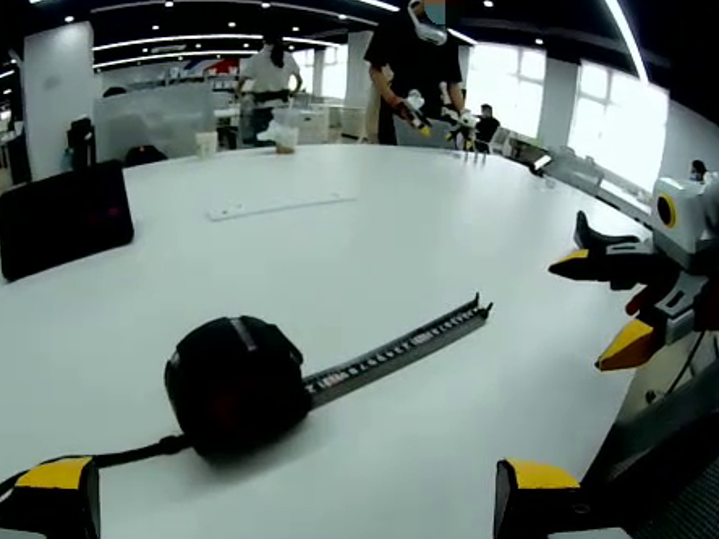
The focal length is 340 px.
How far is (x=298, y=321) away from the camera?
1.105 feet

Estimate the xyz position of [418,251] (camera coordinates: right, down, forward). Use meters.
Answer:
(0.092, -0.028, 0.526)

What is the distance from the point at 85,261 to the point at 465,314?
51.7 cm

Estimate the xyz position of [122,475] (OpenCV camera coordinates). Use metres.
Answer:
(-0.155, 0.136, 0.156)

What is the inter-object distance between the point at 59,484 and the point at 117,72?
7.100 meters

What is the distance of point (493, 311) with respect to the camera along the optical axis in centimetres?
40.4

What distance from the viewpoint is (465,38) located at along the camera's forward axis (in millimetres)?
4960

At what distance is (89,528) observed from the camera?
1.80 inches

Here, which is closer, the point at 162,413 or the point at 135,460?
the point at 135,460

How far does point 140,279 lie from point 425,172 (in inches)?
36.75

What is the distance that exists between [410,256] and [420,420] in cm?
29.0

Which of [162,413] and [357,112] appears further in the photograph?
[357,112]

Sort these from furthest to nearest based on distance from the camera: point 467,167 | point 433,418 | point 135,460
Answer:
point 467,167, point 433,418, point 135,460

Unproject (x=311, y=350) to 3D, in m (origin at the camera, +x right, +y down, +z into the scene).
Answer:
(-0.043, 0.074, 0.303)

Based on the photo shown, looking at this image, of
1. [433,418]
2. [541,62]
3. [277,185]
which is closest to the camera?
[433,418]

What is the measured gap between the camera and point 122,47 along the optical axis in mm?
4076

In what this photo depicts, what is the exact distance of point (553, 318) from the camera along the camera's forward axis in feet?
1.360

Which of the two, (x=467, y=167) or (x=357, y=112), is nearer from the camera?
(x=467, y=167)

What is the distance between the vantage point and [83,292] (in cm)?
31.9

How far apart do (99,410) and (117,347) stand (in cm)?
7.9

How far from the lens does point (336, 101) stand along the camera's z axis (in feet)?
20.177

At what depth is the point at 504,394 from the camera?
28.4 centimetres

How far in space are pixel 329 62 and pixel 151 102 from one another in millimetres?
6309
